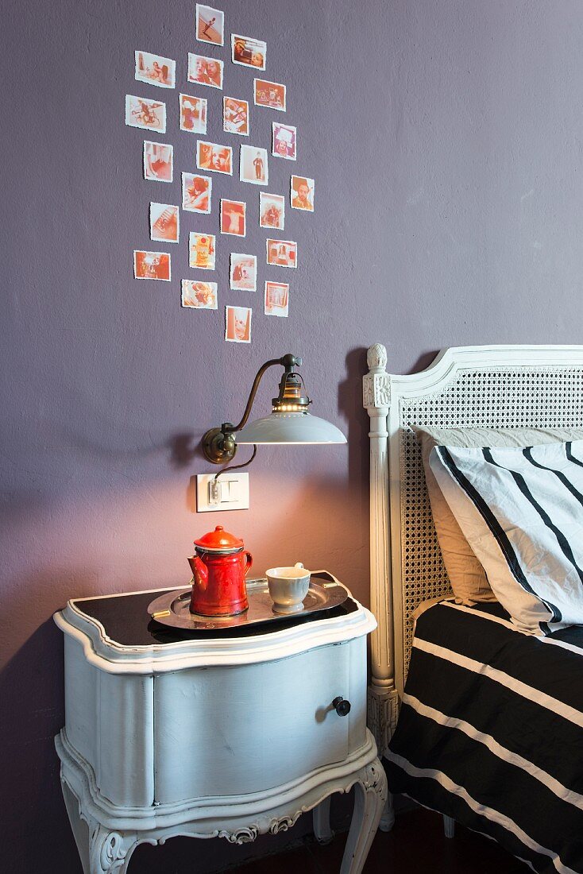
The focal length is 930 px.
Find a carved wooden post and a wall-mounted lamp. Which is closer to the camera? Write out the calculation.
Carved wooden post: at (380, 553), depth ≈ 226.5 cm
Wall-mounted lamp: at (273, 424), depth ≈ 181.9 cm
Compare the depths: 181.9 < 226.5
Closer: wall-mounted lamp
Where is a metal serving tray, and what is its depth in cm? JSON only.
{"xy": [256, 611], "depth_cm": 185.5}
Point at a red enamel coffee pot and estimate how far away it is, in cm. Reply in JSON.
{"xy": [219, 574], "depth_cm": 182.2}
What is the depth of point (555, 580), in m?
1.969
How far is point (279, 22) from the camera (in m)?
2.195
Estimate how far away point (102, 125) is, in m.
2.001
